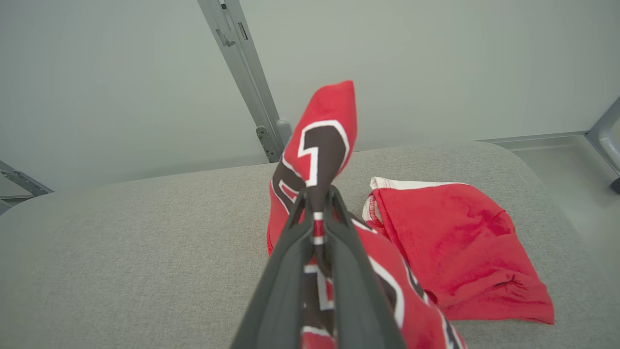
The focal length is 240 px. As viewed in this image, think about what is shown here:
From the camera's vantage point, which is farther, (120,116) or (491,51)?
(120,116)

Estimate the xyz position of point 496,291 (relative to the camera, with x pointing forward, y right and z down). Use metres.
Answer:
(0.214, 0.175, 0.110)

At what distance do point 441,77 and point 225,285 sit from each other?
0.52 metres

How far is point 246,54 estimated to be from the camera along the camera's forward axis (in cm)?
48.0

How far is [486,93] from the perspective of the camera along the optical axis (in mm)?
482

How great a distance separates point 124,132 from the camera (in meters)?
0.64

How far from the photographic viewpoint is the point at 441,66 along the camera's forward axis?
446 mm

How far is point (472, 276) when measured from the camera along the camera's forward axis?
218 millimetres

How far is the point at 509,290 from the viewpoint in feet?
0.70

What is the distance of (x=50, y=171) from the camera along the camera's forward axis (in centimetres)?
77.0

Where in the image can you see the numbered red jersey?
[324,131]

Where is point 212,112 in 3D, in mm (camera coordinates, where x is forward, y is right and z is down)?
(593, -241, -152)

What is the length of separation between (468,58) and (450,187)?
289 millimetres

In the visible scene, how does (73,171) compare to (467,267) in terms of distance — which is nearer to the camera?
(467,267)

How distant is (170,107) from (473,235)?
0.65m

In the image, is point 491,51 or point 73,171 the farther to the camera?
point 73,171

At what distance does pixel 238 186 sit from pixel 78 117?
55.1 cm

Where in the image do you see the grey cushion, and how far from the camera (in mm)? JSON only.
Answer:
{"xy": [120, 252], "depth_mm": 343}

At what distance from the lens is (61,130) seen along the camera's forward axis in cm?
62.8
